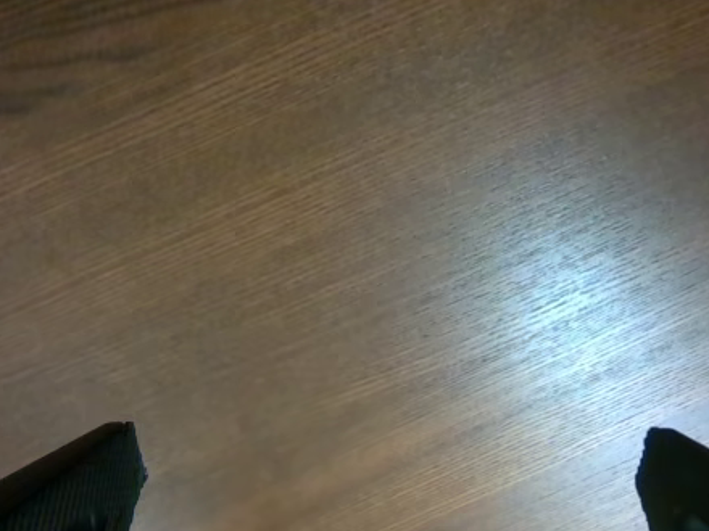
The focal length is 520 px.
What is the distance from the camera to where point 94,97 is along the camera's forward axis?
0.221 meters

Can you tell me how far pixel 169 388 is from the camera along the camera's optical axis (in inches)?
10.55

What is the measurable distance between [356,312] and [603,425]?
6.30 inches

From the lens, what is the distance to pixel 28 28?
212 mm

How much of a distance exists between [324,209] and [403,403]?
0.370 feet

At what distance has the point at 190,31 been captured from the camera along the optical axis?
21.4cm

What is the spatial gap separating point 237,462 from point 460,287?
0.152 meters

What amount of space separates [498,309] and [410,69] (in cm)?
12.5

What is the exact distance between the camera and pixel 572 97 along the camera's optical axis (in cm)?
23.0

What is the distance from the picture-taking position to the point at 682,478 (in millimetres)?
78

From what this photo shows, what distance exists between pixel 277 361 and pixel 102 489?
18.1 centimetres

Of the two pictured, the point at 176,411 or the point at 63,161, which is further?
the point at 176,411

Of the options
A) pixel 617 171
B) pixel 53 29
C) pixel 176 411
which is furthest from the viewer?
pixel 176 411

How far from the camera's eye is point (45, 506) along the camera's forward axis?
73 mm

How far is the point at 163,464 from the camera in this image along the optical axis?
0.283 metres

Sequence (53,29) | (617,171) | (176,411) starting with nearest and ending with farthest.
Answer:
(53,29), (617,171), (176,411)

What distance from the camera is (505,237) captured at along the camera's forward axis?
25.0 centimetres

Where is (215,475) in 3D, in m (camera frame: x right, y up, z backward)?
(-0.075, -0.113, -0.287)

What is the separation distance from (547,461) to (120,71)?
0.966 ft

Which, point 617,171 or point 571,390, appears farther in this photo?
point 571,390

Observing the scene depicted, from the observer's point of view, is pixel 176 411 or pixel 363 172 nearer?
pixel 363 172

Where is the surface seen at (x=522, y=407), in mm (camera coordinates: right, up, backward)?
(93, -79, -284)

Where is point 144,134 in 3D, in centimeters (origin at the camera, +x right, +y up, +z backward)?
(-8.9, 5.6, -22.7)
